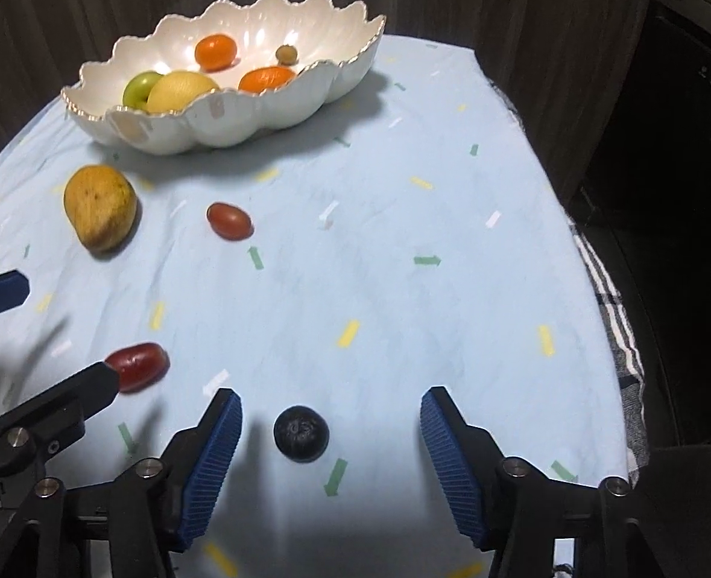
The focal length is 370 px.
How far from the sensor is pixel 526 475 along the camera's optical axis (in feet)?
0.23

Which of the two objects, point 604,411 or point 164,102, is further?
point 164,102

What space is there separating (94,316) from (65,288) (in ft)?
0.13

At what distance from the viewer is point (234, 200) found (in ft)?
0.70

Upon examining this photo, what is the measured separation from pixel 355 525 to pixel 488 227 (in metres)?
0.16

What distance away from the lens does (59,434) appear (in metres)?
0.08

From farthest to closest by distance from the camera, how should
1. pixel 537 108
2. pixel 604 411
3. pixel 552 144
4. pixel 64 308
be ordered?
pixel 552 144 > pixel 537 108 > pixel 64 308 > pixel 604 411

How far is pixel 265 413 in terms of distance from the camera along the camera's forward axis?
0.14 metres

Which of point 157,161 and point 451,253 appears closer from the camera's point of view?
point 451,253

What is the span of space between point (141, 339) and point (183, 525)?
12.4cm

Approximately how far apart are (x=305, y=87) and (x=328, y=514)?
0.714 ft

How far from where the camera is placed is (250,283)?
0.589 ft

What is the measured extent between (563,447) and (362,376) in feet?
0.31

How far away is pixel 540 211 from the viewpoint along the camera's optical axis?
0.20 meters

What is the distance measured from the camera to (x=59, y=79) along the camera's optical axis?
0.48 metres

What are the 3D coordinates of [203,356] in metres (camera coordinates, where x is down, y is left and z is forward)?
(0.030, 0.068, 0.156)

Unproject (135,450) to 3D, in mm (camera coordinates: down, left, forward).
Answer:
(69, 93, 128)

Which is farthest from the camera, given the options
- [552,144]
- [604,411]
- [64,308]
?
[552,144]

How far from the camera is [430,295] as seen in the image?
0.17 m

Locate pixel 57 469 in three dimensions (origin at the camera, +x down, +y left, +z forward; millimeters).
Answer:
(84, 137, 116)

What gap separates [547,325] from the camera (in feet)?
0.54

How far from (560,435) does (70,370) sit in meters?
0.23

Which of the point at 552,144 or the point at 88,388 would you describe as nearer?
the point at 88,388
